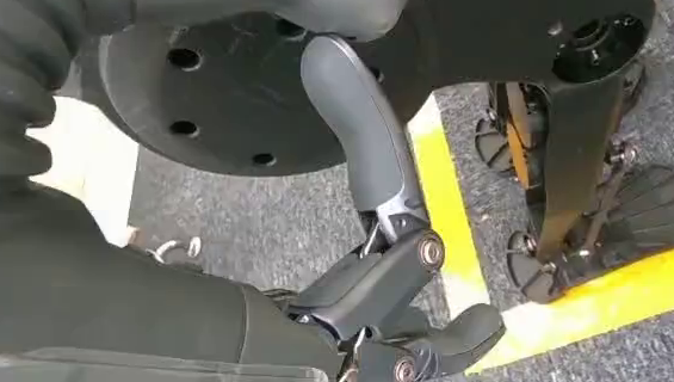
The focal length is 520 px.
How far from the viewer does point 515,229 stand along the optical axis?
673 mm

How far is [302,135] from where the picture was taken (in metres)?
0.20

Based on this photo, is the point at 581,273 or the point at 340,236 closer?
the point at 581,273

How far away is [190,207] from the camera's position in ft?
4.26

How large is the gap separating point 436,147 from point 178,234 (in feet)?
2.38

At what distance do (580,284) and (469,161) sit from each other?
0.25 metres

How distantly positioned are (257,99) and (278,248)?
85.2 centimetres

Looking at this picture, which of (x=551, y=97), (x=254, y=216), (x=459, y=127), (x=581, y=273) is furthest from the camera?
(x=254, y=216)

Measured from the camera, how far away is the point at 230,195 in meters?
1.20

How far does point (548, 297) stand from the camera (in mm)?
602

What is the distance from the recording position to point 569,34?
23.8 centimetres

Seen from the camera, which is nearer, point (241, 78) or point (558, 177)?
point (241, 78)

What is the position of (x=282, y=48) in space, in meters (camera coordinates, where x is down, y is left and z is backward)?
(-0.044, 0.016, -0.160)

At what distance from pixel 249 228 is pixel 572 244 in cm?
71.6

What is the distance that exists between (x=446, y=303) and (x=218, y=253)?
59.0 cm

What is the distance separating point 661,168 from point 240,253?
2.622 ft

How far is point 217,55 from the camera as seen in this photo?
0.519 feet

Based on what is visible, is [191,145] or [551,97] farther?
[551,97]

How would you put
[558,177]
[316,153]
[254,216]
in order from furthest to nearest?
1. [254,216]
2. [558,177]
3. [316,153]

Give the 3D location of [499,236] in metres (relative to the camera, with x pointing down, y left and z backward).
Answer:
(0.063, -0.223, -0.688)

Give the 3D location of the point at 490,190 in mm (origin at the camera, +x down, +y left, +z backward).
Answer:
(-1, -222, -723)

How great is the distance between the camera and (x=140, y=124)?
180 millimetres

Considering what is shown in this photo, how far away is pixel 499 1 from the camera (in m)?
0.21
